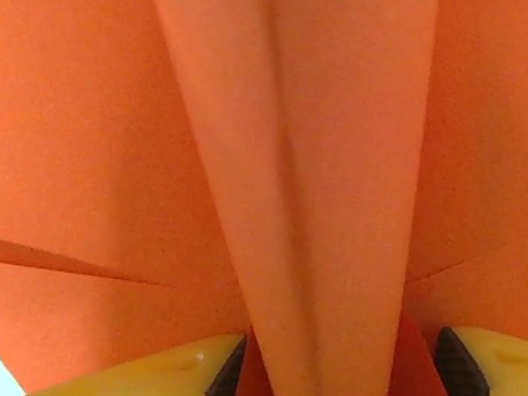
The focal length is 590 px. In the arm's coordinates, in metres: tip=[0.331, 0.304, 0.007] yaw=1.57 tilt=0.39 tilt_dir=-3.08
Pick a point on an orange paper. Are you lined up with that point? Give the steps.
Orange paper: at (174, 149)
Where the gripper would land: (346, 357)
Error right in the picture ≈ -0.025 m
Error up in the picture ≈ 0.034 m
Picture right, in the arm's axes = (cos(yaw), sin(yaw)) = (cos(1.57), sin(1.57)) = (0.001, 1.000)
Picture up, in the arm's axes = (-sin(yaw), cos(yaw)) = (-1.000, 0.001)
Move = error right · picture right + error up · picture up = -0.025 · (0.001, 1.000) + 0.034 · (-1.000, 0.001) = (-0.034, -0.025) m
New position = tip + move = (0.331, 0.304) + (-0.034, -0.025) = (0.297, 0.279) m
Length of the move = √((-0.034)² + (-0.025)²) = 0.042 m
Lined up (within 0.02 m)? 0.042 ≥ 0.02, so no
